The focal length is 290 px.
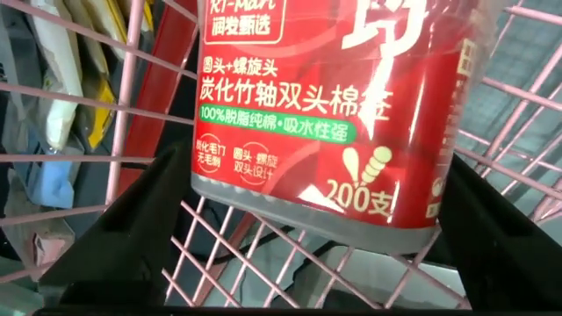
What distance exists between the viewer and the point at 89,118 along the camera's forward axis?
0.405 m

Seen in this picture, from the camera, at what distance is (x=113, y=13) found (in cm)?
31.4

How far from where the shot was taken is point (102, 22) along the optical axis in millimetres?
316

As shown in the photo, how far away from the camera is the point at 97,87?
37.2 centimetres

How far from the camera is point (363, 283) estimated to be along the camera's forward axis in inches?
21.84
